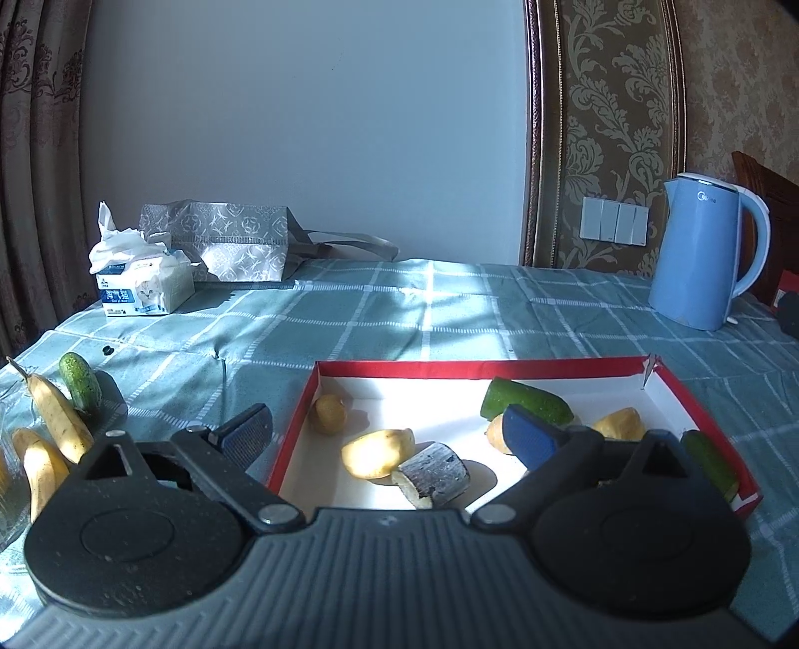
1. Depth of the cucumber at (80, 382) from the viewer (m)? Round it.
0.25 m
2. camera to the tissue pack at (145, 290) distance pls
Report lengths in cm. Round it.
44 cm
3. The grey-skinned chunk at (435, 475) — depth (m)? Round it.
0.19 m
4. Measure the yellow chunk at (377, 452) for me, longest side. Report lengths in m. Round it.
0.05 m
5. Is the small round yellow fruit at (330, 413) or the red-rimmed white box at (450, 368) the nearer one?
the small round yellow fruit
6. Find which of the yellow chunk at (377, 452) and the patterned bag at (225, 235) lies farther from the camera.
the patterned bag
